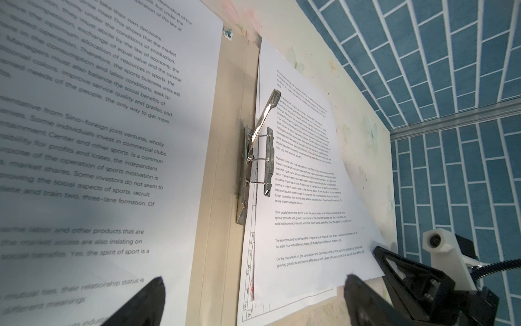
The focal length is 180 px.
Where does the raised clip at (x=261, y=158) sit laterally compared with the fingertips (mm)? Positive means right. +10
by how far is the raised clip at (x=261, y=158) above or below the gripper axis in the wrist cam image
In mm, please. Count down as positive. -17
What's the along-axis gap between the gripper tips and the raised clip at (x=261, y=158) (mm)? 119
